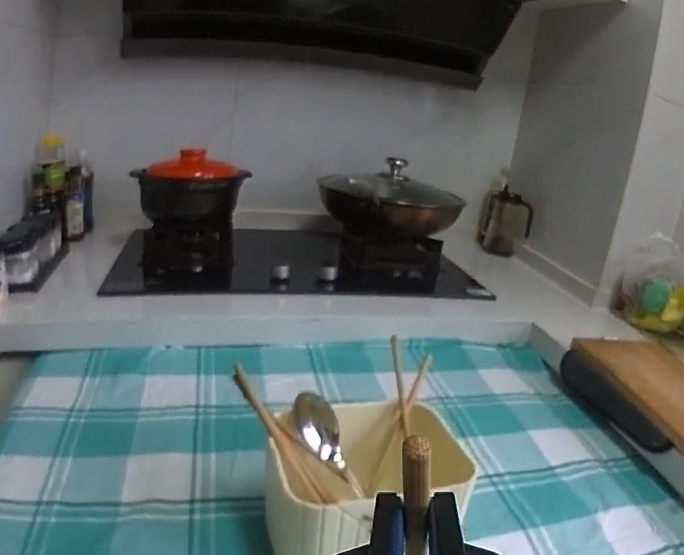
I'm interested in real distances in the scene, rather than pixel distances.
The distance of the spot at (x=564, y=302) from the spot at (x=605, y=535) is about 67 cm.
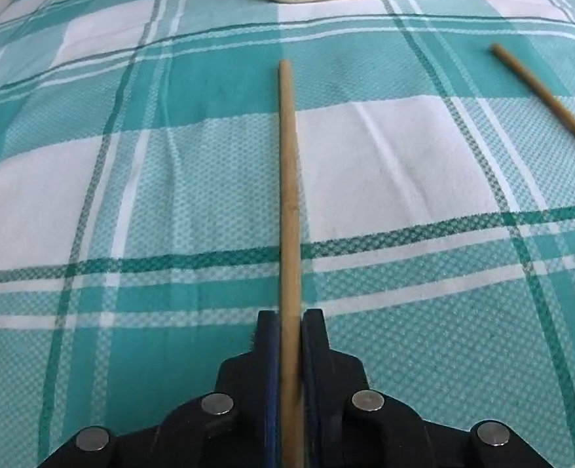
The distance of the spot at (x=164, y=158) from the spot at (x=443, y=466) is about 17 cm.
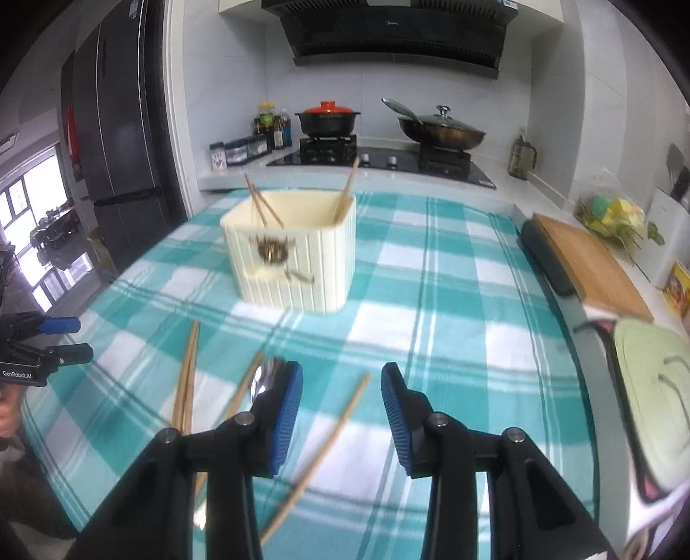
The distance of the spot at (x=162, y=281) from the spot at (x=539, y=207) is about 97 cm.
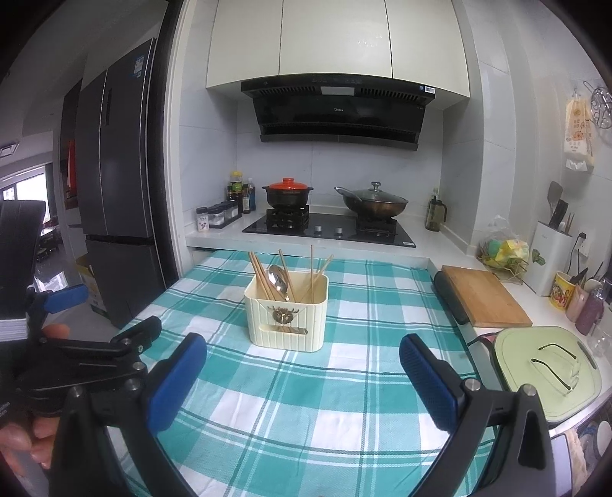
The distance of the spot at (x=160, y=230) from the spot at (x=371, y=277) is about 91 cm.
